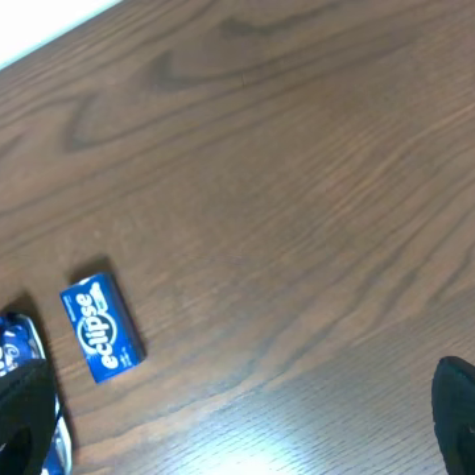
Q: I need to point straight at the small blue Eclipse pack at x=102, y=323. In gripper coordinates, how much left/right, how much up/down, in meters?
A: Left by 0.105 meters / down by 0.128 meters
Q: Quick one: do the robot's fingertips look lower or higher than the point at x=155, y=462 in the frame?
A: Higher
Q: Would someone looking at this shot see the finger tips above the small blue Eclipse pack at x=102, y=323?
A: No
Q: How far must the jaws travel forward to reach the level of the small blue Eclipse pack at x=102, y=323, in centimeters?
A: 19.9 centimeters
